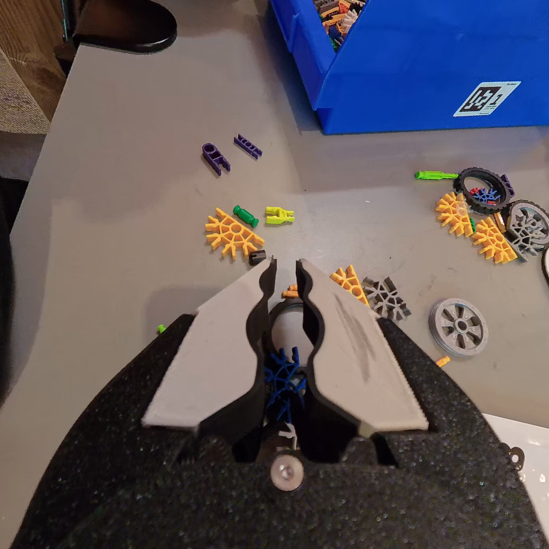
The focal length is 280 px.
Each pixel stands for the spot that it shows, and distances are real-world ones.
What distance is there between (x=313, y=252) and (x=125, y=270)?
116mm

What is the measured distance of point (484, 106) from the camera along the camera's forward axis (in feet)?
0.794

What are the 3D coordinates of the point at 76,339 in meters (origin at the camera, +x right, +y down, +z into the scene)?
(-0.103, 0.035, 0.150)

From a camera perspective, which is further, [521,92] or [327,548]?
[521,92]

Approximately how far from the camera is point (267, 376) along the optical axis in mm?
145

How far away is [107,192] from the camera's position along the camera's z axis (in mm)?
188

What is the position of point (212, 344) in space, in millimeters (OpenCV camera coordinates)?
(-19, 21, 84)

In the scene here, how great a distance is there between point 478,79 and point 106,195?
10.82 inches

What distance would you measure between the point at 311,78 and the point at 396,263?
14.2cm

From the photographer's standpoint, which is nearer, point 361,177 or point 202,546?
point 202,546

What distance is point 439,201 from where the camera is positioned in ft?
0.726

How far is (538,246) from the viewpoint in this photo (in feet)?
0.692

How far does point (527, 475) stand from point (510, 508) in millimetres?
159

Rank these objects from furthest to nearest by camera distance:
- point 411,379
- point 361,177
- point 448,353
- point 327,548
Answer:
point 361,177
point 448,353
point 411,379
point 327,548

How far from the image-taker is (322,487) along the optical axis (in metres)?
0.047

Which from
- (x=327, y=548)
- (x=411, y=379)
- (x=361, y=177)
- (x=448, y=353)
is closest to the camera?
(x=327, y=548)

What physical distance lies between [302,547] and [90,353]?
147mm

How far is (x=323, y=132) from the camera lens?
9.31 inches

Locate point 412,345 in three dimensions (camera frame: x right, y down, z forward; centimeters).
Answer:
(4.2, 2.2, 8.2)

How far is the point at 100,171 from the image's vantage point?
0.633ft

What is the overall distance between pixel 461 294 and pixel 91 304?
0.235 meters

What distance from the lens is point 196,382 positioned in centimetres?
7.2
